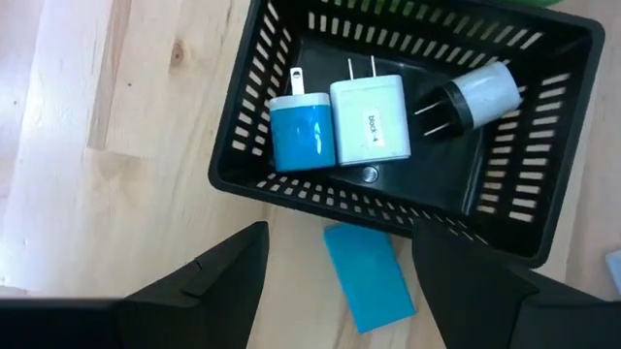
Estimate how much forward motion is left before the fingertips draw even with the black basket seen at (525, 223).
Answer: Only counting the approach direction, the black basket seen at (525, 223) is forward of the fingertip plane by 3.4 centimetres.
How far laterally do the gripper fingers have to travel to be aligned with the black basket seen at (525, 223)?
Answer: The left-right offset of the black basket seen at (525, 223) with respect to the end effector is 8.9 centimetres right.
